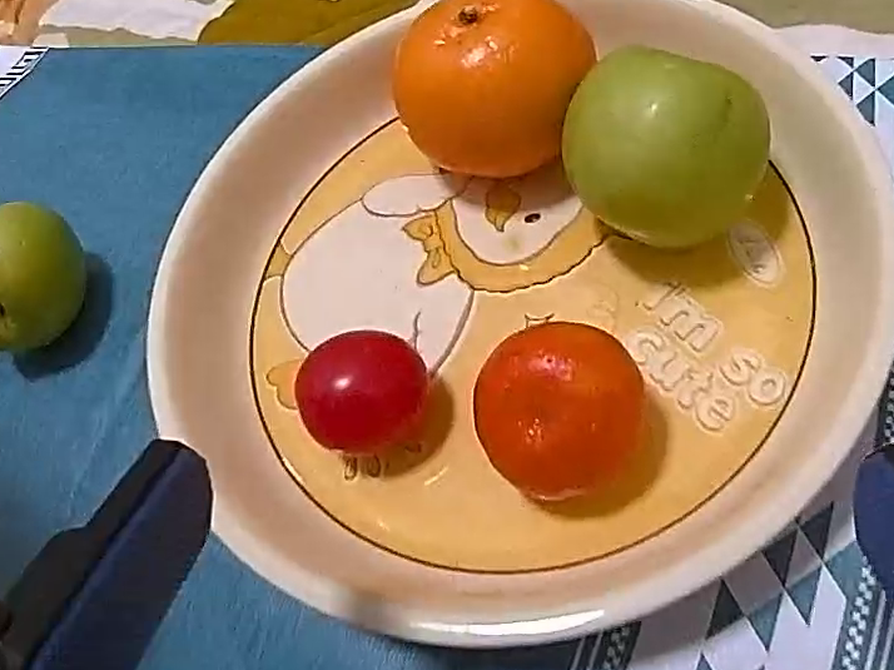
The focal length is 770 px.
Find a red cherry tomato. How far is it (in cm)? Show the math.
Location: (362, 388)
Edge pixels: (295, 375), (425, 408)
Span in pixels = √((425 − 295)² + (408 − 375)²) = 134 px
True span ≈ 3.3 cm
Depth = focal length × true span ÷ span in pixels = 770 × 3.3 ÷ 134 = 19.0 cm
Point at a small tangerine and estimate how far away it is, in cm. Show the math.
Location: (559, 407)
Edge pixels: (563, 322), (563, 502)
Span in pixels = 502 − 322 = 180 px
True span ≈ 4.0 cm
Depth = focal length × true span ÷ span in pixels = 770 × 4.0 ÷ 180 = 17.1 cm
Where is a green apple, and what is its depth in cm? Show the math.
Location: (667, 147)
Edge pixels: (564, 123), (765, 177)
Span in pixels = √((765 − 564)² + (177 − 123)²) = 208 px
True span ≈ 5.3 cm
Depth = focal length × true span ÷ span in pixels = 770 × 5.3 ÷ 208 = 19.6 cm
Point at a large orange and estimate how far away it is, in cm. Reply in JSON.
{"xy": [496, 78], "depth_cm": 20.4}
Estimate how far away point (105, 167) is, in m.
0.304
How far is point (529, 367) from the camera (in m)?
0.163
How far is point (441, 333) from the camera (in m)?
0.211
